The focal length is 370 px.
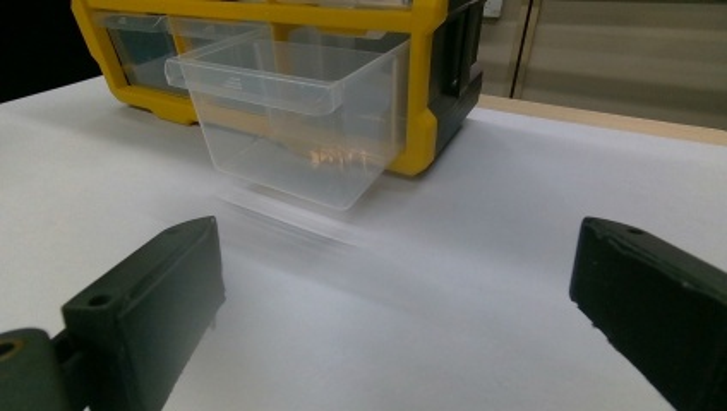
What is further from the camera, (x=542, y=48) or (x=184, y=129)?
(x=542, y=48)

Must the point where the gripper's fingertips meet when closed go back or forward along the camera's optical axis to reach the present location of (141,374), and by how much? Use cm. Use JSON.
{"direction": "back", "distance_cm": 5.0}

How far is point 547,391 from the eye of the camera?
0.518 ft

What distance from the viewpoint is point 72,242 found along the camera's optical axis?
0.246 metres

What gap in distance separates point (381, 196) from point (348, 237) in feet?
0.167

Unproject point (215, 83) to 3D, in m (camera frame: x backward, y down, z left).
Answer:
(-0.209, -0.069, 0.083)

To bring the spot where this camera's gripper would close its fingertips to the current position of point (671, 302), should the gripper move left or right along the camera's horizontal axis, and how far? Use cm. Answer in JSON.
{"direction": "right", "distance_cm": 4.6}

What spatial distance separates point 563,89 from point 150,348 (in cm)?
151.8

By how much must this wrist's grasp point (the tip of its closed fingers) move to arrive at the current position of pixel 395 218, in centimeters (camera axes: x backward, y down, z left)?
(-14.5, 0.3, -1.3)

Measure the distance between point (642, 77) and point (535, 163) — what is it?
1197 mm

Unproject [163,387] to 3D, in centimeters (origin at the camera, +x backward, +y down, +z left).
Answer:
(-6.9, 3.4, 3.7)

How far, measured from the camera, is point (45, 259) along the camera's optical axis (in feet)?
0.762

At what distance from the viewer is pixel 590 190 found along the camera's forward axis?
0.277 m

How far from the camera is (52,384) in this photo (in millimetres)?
49

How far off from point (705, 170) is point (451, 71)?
8.59 inches

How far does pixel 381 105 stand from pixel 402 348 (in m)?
0.139

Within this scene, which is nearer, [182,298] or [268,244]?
[182,298]

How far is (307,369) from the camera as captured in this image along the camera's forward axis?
170 mm

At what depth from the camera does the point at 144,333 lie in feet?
0.206

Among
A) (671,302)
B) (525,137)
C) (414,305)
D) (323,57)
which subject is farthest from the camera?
(525,137)

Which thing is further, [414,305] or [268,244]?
[268,244]

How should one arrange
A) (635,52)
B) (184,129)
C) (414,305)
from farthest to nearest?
(635,52), (184,129), (414,305)

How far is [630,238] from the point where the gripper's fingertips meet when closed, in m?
0.059

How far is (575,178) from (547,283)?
124mm

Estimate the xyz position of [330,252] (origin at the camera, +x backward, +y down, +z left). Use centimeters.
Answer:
(-23.2, 3.0, 2.0)

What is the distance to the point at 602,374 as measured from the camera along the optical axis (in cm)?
16.3

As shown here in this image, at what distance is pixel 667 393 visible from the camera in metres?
0.068
